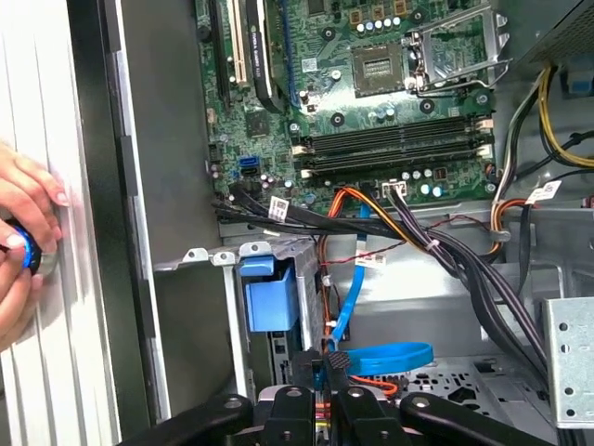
Report the point-to-point distance between the surface at (90, 78) and the surface at (365, 65).
approximately 21.6 centimetres
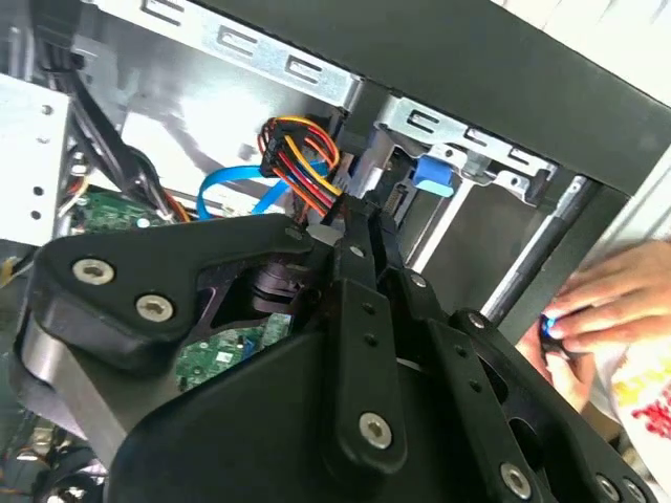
Report the point-to-point distance between the surface at (161, 112) and the surface at (349, 188).
approximately 16.6 centimetres
